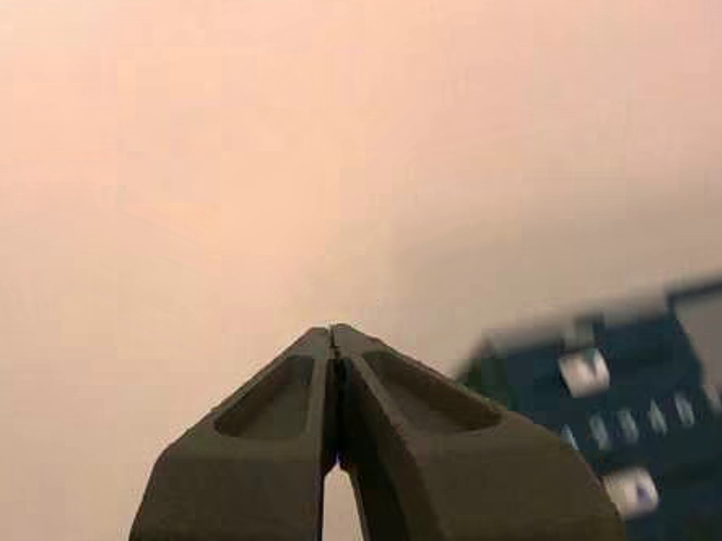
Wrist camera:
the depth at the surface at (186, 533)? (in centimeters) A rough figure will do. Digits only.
7
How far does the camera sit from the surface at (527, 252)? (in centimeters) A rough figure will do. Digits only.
48
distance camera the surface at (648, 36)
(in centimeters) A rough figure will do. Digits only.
57
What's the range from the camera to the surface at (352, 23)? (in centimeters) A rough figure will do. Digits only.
54
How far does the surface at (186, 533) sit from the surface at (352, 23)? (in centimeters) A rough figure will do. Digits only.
52
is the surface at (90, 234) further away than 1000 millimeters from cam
no
